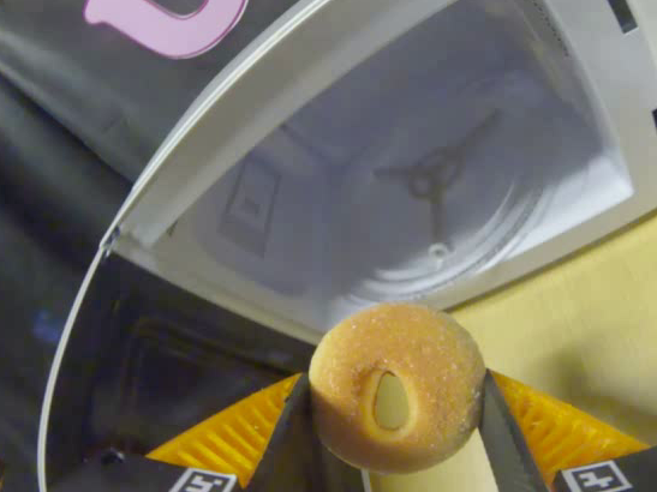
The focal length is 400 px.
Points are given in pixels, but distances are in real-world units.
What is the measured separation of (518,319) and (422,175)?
0.175m

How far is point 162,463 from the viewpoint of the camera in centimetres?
7.4

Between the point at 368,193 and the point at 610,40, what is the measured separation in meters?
0.288

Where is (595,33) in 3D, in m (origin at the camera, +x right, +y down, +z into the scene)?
(0.111, -0.105, 0.110)

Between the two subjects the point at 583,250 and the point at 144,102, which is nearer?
the point at 583,250

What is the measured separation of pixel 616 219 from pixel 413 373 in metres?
0.200

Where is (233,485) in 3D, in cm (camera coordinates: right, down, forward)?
(-2.4, 6.1, 6.9)

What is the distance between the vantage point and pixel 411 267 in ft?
0.982

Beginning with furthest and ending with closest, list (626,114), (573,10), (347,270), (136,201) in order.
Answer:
1. (347,270)
2. (136,201)
3. (626,114)
4. (573,10)

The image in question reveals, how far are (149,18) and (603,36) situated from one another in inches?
26.64

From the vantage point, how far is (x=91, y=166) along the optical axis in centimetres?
78.7

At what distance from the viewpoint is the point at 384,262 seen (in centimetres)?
32.6

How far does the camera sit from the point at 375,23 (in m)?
0.122

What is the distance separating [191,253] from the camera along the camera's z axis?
0.272m

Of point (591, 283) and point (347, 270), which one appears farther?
point (347, 270)

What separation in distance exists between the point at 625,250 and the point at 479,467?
20.5 centimetres

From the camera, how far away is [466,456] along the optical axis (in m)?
0.221

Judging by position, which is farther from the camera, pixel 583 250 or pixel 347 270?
pixel 347 270

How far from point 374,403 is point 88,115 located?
2.846 feet

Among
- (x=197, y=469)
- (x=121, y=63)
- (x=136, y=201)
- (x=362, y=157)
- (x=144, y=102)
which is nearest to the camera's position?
(x=197, y=469)

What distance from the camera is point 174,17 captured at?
0.500 meters

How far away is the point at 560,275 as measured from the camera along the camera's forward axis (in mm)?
250

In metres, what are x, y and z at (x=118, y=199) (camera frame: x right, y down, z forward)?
(-0.537, -0.121, 0.860)
